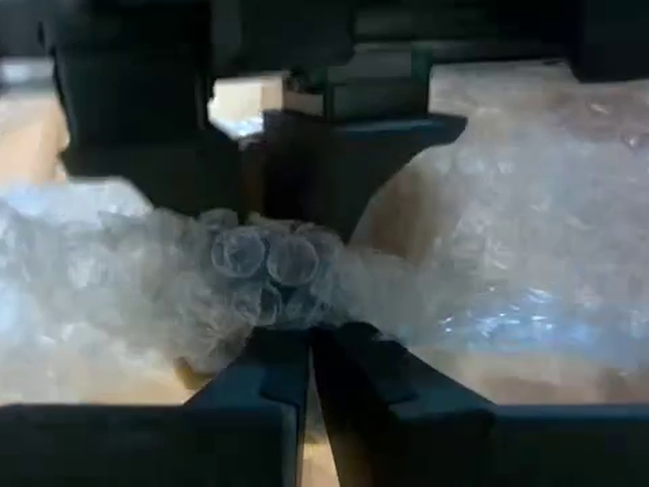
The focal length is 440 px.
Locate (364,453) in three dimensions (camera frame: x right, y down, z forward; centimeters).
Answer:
(0.6, 3.2, 6.8)

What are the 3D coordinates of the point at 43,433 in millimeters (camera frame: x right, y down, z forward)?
(-22, 15, 33)

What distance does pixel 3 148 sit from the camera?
0.194m

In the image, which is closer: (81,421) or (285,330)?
(81,421)

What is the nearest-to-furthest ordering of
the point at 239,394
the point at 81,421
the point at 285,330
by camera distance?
the point at 81,421 < the point at 239,394 < the point at 285,330

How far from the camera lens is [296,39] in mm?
63

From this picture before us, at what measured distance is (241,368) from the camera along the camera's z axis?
0.218ft

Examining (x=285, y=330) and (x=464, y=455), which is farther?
(x=285, y=330)

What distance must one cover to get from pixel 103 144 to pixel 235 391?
4.2 centimetres

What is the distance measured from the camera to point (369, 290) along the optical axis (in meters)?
0.101

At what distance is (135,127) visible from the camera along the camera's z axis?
2.53 inches

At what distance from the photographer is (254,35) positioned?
62 mm

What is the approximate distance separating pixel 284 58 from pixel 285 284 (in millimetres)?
45

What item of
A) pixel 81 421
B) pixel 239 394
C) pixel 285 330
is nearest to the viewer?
pixel 81 421

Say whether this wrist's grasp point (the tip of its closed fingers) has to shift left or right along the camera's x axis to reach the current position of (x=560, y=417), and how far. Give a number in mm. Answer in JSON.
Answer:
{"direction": "right", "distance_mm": 20}

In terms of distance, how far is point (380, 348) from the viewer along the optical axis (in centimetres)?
7.7

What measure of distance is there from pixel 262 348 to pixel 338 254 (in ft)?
0.097

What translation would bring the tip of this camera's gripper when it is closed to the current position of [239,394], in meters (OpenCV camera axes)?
(-0.011, 0.002, -0.051)

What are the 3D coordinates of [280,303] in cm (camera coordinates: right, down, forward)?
(-0.9, 1.3, 9.1)

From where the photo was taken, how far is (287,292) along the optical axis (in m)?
0.091

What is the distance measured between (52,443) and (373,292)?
77 millimetres

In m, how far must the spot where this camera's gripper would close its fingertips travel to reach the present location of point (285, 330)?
0.027

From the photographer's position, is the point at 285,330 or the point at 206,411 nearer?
the point at 206,411

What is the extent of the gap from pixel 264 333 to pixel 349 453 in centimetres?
2.5

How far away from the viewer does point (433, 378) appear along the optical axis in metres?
0.068
